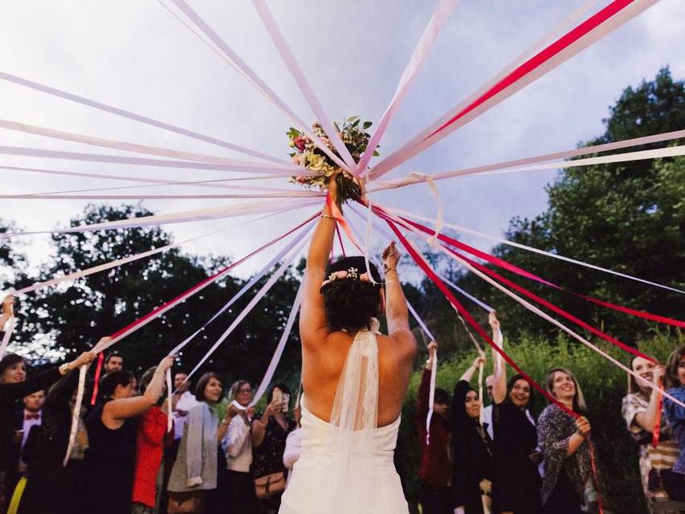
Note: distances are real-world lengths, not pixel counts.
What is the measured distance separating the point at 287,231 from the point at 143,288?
2465 cm

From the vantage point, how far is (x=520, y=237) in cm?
1981

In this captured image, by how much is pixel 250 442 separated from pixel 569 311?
1406 centimetres

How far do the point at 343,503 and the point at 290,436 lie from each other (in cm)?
286

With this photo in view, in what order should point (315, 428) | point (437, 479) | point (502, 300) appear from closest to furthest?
point (315, 428), point (437, 479), point (502, 300)

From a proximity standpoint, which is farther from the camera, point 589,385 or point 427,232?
point 589,385

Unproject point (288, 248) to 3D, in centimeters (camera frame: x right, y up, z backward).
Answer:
(-43, 7, -454)

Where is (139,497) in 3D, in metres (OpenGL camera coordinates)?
(-1.88, -2.22, -5.25)

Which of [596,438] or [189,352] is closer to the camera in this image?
[596,438]

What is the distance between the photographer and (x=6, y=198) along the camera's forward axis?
3075mm

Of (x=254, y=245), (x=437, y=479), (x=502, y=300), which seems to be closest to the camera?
(x=254, y=245)

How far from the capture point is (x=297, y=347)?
25.9 meters

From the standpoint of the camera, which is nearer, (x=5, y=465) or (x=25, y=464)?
(x=5, y=465)

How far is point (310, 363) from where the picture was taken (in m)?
2.58

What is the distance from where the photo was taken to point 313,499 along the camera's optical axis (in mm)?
2464

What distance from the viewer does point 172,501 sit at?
234 inches

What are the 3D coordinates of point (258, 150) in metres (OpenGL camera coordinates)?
(-0.49, 0.63, -3.34)

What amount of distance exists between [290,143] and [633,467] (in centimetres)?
600

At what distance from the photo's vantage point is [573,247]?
56.0ft

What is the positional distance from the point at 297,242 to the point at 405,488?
3185mm

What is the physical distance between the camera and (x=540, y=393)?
8.51 m

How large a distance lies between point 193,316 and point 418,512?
2109 centimetres

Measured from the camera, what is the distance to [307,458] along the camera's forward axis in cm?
259
